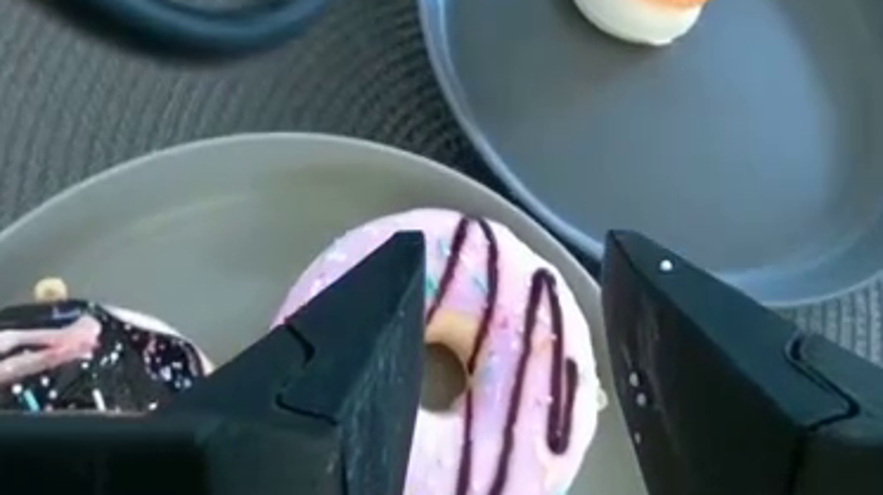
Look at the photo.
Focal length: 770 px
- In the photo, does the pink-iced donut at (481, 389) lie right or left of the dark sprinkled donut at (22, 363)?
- right
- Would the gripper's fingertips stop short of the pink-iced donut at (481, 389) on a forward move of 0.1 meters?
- no
